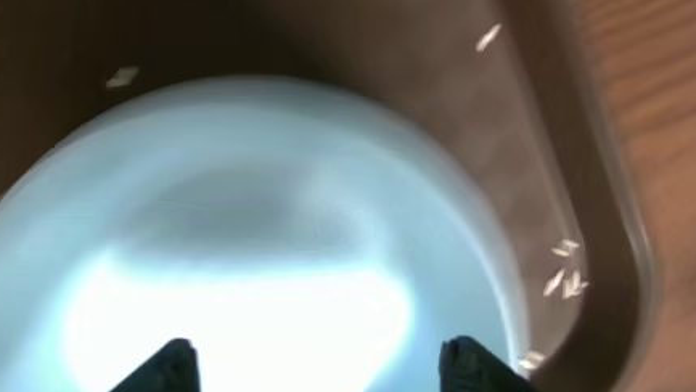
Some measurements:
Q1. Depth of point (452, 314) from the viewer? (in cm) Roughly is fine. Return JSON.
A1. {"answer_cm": 16}

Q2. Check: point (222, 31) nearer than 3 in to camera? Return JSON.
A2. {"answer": false}

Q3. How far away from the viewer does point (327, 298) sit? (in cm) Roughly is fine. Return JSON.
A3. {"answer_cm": 15}

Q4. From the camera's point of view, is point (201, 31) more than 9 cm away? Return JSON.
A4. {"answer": true}

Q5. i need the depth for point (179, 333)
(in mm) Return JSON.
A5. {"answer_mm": 147}

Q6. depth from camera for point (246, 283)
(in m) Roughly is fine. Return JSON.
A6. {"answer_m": 0.15}

